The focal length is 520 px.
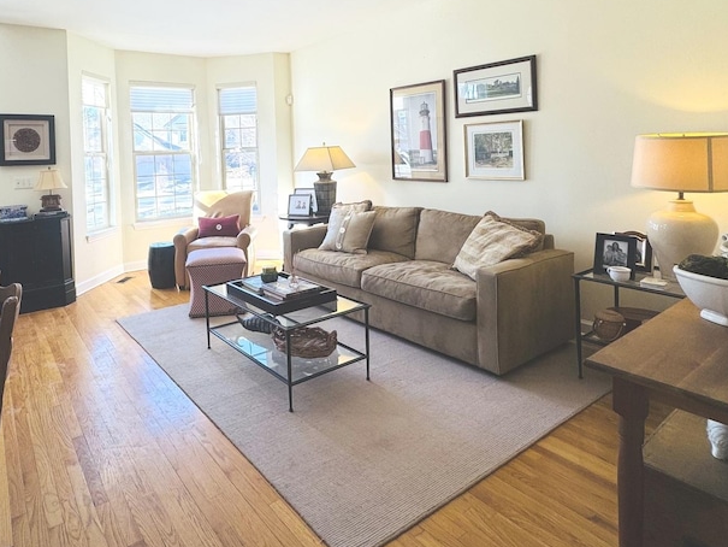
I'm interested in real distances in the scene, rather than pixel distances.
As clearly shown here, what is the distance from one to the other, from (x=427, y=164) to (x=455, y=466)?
297 centimetres

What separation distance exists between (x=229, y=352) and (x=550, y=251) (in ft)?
7.42

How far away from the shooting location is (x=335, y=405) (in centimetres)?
278

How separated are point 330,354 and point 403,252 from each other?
1.55 metres

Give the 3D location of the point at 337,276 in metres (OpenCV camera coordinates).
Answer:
(-0.21, 0.02, 4.08)

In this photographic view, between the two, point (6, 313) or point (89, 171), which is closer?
point (6, 313)

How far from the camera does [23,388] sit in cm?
308

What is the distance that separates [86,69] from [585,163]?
4.90m

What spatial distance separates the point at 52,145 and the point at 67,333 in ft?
6.37

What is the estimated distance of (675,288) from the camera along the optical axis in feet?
8.60

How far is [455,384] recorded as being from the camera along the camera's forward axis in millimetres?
2996

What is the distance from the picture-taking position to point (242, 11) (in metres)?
4.48

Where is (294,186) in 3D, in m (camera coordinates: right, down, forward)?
(-0.88, -1.10, 6.52)

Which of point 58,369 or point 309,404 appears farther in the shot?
point 58,369

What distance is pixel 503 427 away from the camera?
2526mm

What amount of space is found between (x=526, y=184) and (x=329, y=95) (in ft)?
8.93

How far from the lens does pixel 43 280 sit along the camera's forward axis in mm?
4729

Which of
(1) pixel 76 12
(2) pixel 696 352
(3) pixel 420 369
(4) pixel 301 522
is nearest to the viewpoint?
(2) pixel 696 352

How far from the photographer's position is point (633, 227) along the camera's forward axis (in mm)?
3297

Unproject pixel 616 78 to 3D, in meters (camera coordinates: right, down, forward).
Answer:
(1.58, -1.21, 3.26)

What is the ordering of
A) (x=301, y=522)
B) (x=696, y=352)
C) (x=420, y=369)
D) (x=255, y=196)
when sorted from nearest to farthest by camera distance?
(x=696, y=352) < (x=301, y=522) < (x=420, y=369) < (x=255, y=196)

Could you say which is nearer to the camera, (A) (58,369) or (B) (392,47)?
(A) (58,369)

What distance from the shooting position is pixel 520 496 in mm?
2021
